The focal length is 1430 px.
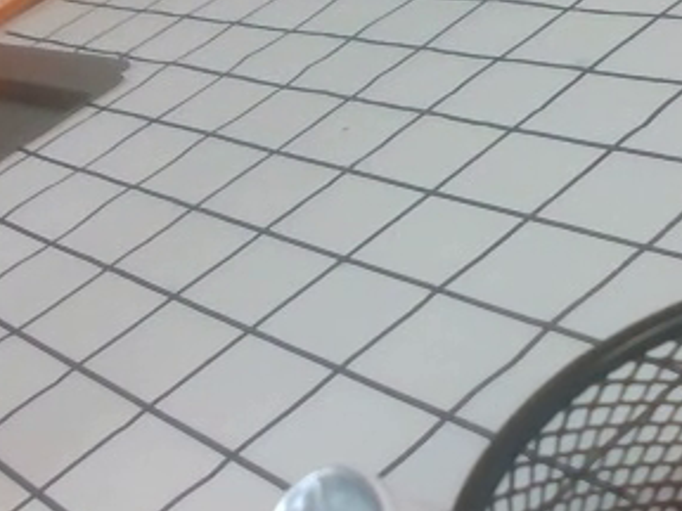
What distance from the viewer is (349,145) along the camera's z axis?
0.527 m

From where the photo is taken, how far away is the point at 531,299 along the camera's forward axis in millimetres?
396

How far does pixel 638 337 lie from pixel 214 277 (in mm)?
294

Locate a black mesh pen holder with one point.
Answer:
[616,462]

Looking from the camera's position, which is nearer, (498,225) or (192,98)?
(498,225)

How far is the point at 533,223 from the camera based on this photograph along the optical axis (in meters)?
0.430

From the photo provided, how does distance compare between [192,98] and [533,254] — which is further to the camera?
[192,98]

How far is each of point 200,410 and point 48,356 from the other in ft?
0.274

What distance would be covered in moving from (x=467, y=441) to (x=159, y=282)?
0.167m

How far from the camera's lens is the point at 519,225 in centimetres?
43.2

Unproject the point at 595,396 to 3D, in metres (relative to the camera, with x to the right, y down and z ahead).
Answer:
(0.035, 0.019, 0.195)

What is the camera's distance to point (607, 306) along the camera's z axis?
1.247 feet

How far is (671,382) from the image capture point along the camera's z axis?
199 mm

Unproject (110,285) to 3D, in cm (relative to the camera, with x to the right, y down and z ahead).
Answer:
(-8.0, 1.0, 50.2)

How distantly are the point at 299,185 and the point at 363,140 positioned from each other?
0.031 m

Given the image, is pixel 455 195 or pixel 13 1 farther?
pixel 13 1

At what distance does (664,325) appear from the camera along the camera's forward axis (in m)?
0.194

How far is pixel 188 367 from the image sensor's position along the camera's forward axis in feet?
1.423
